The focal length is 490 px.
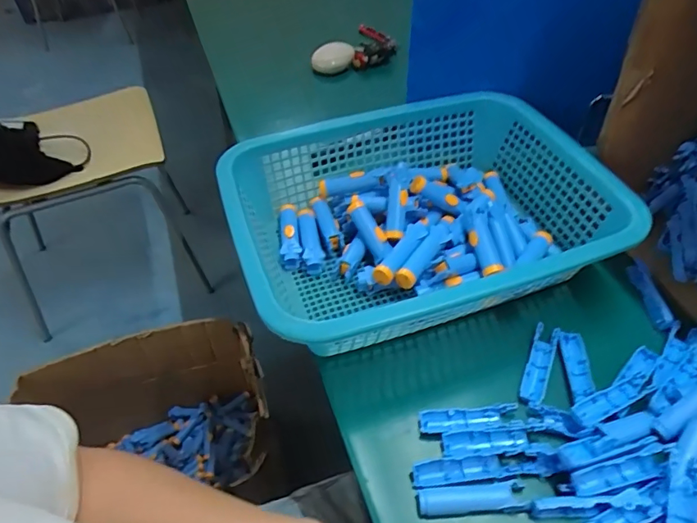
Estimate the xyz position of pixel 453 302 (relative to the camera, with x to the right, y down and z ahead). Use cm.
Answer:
(7.9, 3.1, 36.5)

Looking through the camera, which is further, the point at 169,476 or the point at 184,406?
the point at 184,406

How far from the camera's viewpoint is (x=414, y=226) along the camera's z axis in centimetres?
49.3

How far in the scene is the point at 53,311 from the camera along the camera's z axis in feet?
4.61

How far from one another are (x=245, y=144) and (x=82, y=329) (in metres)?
1.11

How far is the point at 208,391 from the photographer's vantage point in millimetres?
1043

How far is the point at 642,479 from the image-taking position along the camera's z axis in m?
0.34

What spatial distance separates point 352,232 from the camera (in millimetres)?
520

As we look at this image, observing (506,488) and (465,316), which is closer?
(506,488)

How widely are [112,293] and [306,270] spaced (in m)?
1.19

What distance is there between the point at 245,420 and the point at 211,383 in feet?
0.37

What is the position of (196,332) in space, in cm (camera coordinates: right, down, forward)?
(-28.2, 13.1, 90.0)

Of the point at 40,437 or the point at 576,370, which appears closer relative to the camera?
the point at 40,437

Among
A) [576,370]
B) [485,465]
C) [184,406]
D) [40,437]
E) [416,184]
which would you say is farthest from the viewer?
[184,406]

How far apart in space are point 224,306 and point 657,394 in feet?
3.88

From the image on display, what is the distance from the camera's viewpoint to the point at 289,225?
511 millimetres

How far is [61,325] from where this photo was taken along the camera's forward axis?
1.38 m

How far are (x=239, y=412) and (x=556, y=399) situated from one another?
801 mm

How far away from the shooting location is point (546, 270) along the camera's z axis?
0.39m

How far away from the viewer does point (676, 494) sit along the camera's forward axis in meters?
0.33

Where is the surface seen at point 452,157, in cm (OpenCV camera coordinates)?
(12.5, -12.5, 58.6)

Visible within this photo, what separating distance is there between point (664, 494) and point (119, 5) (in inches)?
103.61

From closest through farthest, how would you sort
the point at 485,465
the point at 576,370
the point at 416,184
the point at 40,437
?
the point at 40,437, the point at 485,465, the point at 576,370, the point at 416,184
